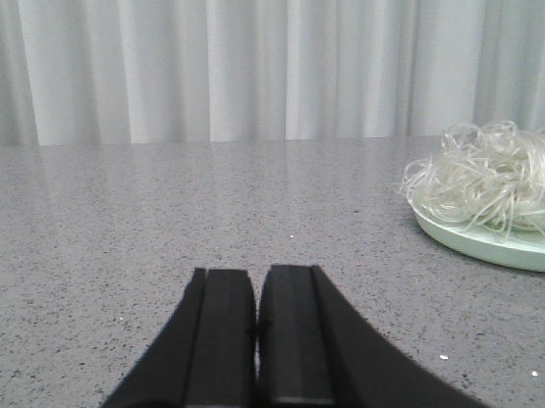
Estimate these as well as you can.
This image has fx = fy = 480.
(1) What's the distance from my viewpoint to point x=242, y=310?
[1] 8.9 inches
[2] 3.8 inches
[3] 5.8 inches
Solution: [2] 3.8 inches
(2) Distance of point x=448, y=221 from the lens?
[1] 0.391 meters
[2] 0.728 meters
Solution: [1] 0.391 meters
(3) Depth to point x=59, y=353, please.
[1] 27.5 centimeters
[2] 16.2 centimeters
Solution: [1] 27.5 centimeters
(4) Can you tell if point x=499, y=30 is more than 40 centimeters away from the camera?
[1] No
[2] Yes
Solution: [2] Yes
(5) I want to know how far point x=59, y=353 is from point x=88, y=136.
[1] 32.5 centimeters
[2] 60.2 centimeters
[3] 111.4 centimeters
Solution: [2] 60.2 centimeters
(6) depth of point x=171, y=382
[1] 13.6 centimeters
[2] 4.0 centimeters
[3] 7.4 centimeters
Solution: [3] 7.4 centimeters
